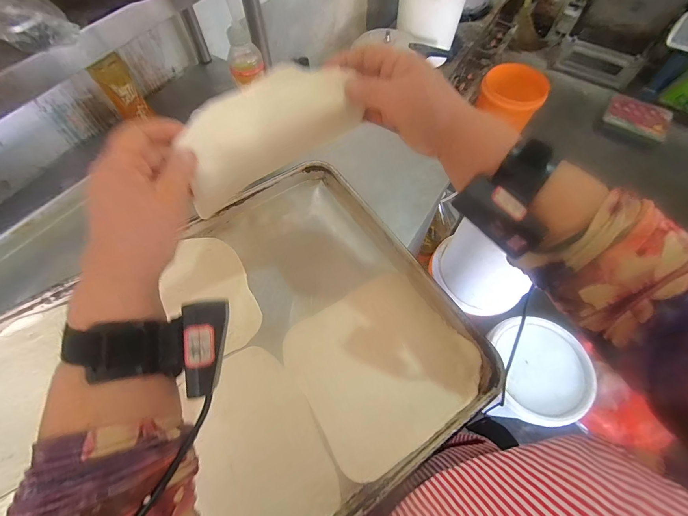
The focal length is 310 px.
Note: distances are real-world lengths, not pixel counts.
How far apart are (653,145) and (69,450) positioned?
267.0 cm

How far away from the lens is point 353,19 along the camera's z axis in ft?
4.731

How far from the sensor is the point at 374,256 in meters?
0.438

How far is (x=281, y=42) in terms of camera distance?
3.905 ft

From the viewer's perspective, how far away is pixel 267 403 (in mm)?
346

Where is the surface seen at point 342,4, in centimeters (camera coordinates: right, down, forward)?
(-0.6, -107.4, 131.4)

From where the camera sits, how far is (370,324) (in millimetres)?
389

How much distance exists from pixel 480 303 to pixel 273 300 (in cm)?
74.1

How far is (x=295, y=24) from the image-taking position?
1.176 meters

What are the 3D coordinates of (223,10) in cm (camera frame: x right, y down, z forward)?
(-35.6, -73.1, 91.5)

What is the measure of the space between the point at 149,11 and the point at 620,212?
3.459 ft

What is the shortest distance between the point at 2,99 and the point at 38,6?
129mm

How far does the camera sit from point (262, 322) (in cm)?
39.0

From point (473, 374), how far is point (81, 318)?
1.211 ft

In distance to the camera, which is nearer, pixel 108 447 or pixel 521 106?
pixel 108 447

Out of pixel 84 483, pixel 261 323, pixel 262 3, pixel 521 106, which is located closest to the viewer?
pixel 84 483

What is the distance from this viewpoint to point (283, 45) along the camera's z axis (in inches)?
47.21

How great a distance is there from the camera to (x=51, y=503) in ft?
0.532

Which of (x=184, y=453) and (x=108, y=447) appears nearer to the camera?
(x=108, y=447)

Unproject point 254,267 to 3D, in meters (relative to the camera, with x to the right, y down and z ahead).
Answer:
(-0.123, 0.013, 0.427)

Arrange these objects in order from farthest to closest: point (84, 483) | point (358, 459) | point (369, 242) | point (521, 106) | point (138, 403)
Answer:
point (521, 106)
point (369, 242)
point (358, 459)
point (138, 403)
point (84, 483)

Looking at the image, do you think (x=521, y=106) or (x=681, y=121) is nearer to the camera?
(x=521, y=106)

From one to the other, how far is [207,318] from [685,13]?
8.623 ft
